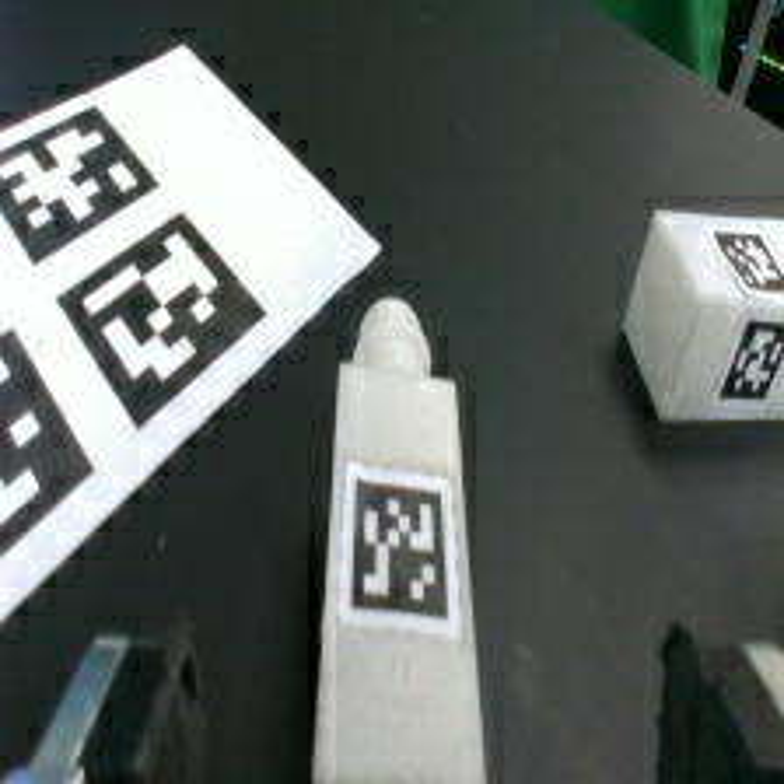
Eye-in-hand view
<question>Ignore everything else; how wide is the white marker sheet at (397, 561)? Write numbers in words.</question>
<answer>One inch.</answer>
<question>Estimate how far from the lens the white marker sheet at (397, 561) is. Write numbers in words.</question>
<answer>Five inches.</answer>
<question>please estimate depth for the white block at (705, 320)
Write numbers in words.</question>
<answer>Seven inches.</answer>
